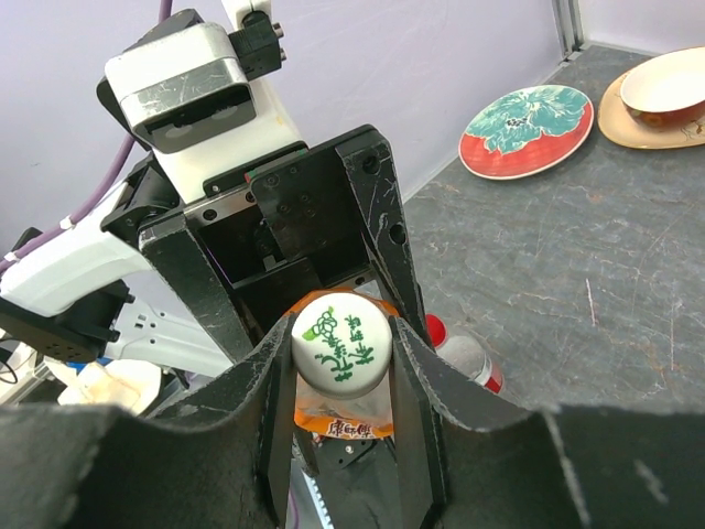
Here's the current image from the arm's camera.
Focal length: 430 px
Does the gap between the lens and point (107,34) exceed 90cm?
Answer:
No.
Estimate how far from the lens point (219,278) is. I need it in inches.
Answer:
7.0in.
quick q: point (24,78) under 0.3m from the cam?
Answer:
No.
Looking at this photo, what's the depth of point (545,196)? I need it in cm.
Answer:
65.8cm.
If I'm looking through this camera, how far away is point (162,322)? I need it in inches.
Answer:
19.4in.
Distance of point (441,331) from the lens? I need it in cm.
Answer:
43.2cm.
